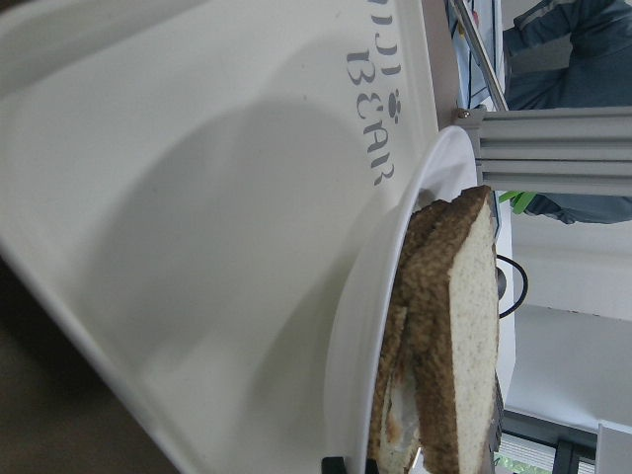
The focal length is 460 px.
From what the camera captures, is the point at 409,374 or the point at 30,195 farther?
the point at 409,374

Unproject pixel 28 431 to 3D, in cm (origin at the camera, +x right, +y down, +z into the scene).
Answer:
(-7.4, 4.9, 11.8)

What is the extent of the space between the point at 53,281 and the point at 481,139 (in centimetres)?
34.4

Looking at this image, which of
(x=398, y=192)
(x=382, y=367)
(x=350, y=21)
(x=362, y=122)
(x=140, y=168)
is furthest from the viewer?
(x=398, y=192)

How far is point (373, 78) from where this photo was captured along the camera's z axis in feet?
0.848

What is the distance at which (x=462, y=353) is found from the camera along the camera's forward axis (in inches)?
6.77

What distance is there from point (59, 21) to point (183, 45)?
0.043 metres

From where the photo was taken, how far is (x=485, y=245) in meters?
0.200

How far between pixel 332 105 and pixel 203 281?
112 millimetres

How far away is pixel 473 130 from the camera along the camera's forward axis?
1.223ft

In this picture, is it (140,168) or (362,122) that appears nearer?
(140,168)

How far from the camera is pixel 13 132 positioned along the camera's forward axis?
108 millimetres

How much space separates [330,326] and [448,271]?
0.099 metres

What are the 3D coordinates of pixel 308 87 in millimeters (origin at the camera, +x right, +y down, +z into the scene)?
(-4, -69, 207)

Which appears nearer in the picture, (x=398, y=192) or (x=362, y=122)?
(x=362, y=122)

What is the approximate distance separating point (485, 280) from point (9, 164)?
0.176 meters

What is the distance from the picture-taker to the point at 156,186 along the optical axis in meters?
0.143

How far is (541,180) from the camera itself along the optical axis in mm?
369

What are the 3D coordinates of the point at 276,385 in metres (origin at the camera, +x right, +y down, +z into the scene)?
(-0.018, 0.066, 0.208)

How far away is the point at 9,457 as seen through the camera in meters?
0.114

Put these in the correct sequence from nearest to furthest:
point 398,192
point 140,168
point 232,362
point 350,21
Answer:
point 140,168, point 232,362, point 350,21, point 398,192

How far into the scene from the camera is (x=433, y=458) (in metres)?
0.172

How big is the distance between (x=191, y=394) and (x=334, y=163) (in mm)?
127
